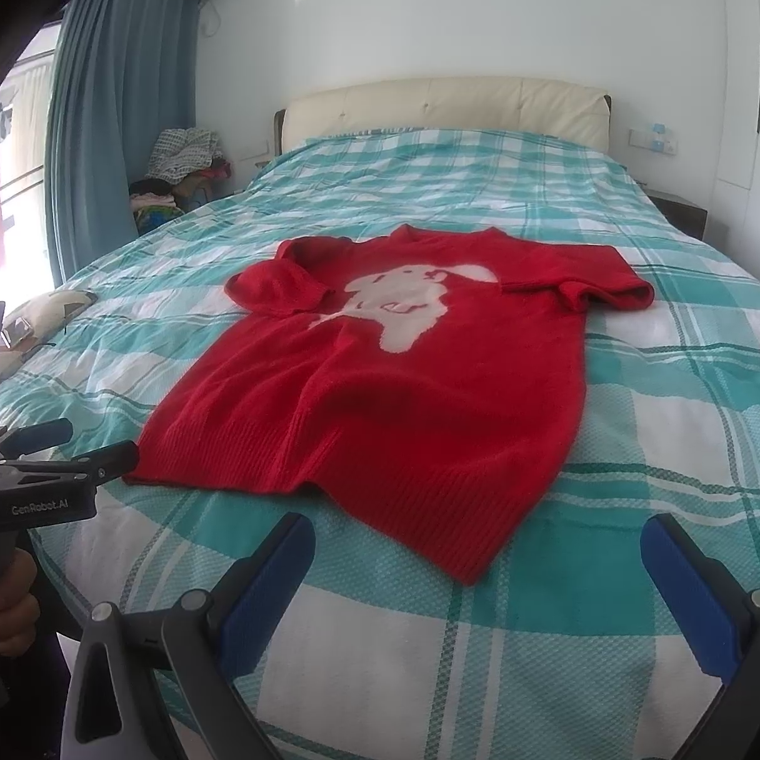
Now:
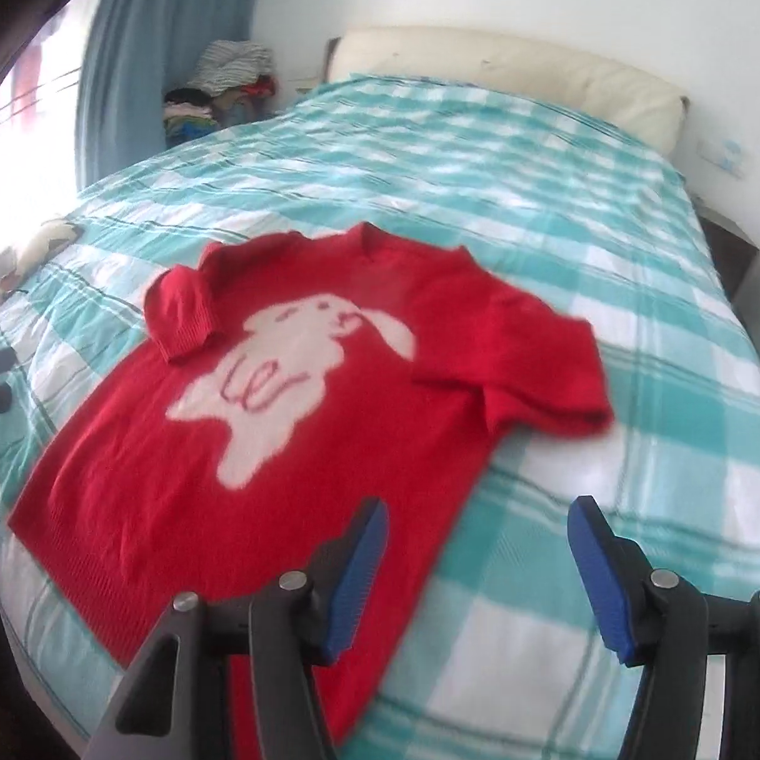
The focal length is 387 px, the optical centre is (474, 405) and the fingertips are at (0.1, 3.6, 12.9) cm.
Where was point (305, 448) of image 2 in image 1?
[450, 328]
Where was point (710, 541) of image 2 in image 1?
[757, 352]
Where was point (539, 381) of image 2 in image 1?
[595, 276]
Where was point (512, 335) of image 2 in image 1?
[563, 257]
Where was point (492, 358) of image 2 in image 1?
[556, 269]
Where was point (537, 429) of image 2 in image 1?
[607, 306]
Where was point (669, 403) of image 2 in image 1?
[685, 286]
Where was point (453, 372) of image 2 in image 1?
[533, 281]
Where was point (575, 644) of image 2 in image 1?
[712, 412]
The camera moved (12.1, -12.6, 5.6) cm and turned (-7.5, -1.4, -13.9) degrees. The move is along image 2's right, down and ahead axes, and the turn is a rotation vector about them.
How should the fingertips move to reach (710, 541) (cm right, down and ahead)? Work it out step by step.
In image 1: (757, 352)
Lens distortion: too large to triangulate
Estimated depth: about 24.1 cm
Right of the camera: about 18.0 cm
Down from the camera: about 10.3 cm
From the fingertips = (right, down, depth) - fingertips = (18.0, 10.3, 24.1) - (0.1, 3.6, 12.9) = (17.9, 6.7, 11.2) cm
Between the fingers? no
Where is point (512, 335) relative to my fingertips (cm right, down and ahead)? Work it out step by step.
In image 1: (563, 257)
Lens distortion: too large to triangulate
Estimated depth: about 32.5 cm
Right of the camera: about 3.3 cm
Down from the camera: about -6.0 cm
From the fingertips = (right, down, depth) - fingertips = (3.3, -6.0, 32.5) - (0.1, 3.6, 12.9) = (3.2, -9.6, 19.6) cm
Between the fingers? no
